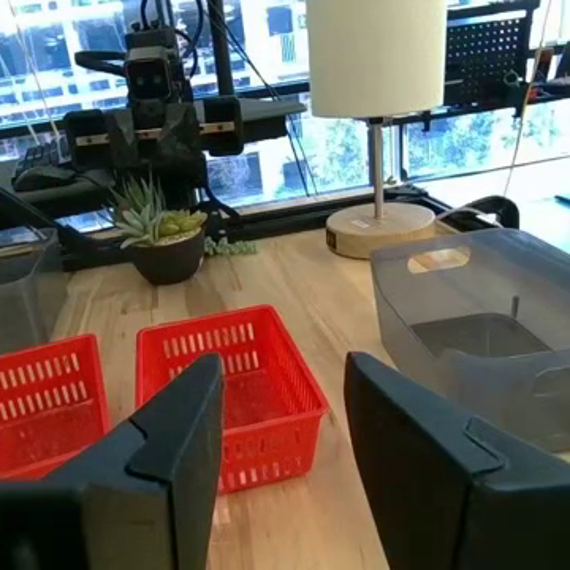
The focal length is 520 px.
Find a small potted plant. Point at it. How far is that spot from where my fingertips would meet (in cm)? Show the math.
Where the fingertips would meet: at (288, 375), depth ≈ 10.9 cm
Small potted plant: at (162, 231), depth ≈ 63.2 cm
Ahead = object depth - fingertip depth = 63.2 - 10.9 = 52.3 cm
Right of the fingertips ≈ -10.4 cm
Down from the fingertips ≈ -8.7 cm
Distance = sqrt(ahead^2 + right^2 + down^2) = sqrt(52.3^2 + (-10.4)^2 + (-8.7)^2) = 54.0 cm
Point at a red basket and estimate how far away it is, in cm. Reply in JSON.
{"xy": [274, 402], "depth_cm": 39.7}
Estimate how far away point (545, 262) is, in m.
0.423
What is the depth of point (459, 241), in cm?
46.4
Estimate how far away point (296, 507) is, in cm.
30.7
